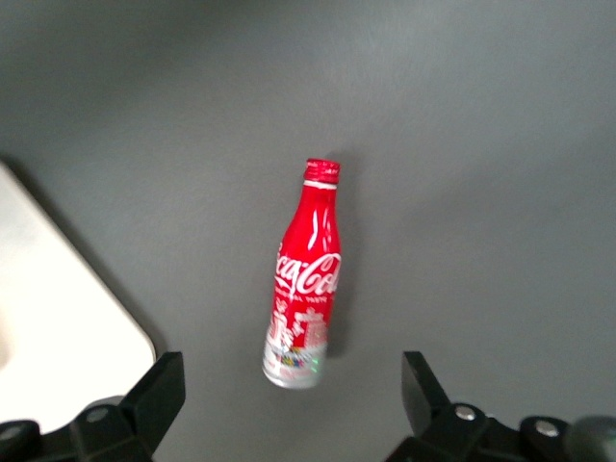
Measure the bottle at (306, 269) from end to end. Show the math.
Real size ~ 17.9 cm
Endpoints: (287, 387), (325, 160)
Size in the image = sqrt((325 - 287)**2 + (387 - 160)**2) = 230 px
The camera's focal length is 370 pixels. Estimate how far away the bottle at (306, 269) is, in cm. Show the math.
Depth = focal length * real size / size in the image = 370 * 17.9 / 230 = 28.8 cm
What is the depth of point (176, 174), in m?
0.328
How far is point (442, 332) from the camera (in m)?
0.329
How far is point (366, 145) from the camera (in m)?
0.312
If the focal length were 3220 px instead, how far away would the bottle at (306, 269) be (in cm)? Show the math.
Depth = focal length * real size / size in the image = 3220 * 17.9 / 230 = 250.6 cm
